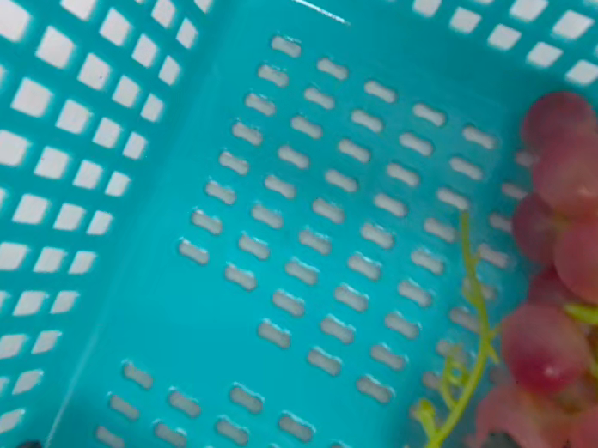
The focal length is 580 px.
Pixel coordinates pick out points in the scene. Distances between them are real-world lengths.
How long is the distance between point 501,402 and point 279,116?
0.299 feet

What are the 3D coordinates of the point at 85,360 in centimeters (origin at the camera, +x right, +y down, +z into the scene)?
(-6.4, 3.7, 17.1)

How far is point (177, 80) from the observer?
0.519 feet

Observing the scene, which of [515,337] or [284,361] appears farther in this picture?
[284,361]

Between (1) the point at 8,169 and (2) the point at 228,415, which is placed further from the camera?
(2) the point at 228,415

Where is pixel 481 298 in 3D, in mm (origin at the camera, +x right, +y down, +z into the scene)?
(50, 18, 168)

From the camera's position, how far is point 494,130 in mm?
170

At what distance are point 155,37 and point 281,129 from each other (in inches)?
1.82

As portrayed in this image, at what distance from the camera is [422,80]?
170 mm

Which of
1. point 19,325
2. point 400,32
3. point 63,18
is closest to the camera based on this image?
point 63,18

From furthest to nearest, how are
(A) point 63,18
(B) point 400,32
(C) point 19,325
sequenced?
(B) point 400,32, (C) point 19,325, (A) point 63,18

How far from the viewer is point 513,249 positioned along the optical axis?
0.554ft

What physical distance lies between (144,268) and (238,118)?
0.050 meters

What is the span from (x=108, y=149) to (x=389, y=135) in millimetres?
80

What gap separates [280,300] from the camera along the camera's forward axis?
0.172m

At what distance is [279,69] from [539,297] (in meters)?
0.092

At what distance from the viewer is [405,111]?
171 millimetres

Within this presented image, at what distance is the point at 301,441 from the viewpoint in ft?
0.555

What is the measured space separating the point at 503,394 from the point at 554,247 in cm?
3.7

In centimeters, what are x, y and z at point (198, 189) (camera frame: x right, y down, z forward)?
(-3.1, -1.0, 17.1)

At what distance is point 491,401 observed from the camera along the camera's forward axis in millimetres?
147

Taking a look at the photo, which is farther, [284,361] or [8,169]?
[284,361]

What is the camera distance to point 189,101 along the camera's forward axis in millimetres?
167
